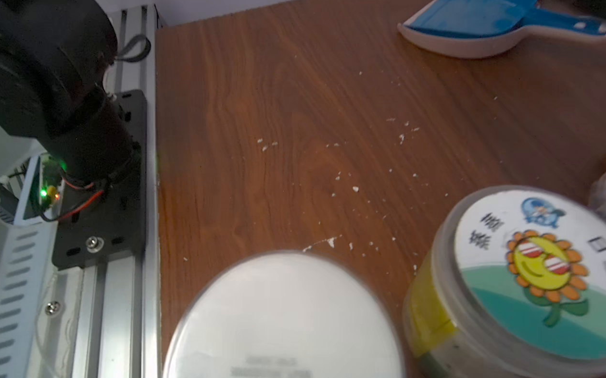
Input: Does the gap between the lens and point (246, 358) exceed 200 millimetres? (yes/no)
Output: No.
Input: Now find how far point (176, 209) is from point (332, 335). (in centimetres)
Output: 21.7
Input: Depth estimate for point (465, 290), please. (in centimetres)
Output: 15.1
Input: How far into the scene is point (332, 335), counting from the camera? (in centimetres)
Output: 10.8
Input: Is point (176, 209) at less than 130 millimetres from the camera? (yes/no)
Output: No.
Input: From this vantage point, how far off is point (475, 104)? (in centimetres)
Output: 36.9
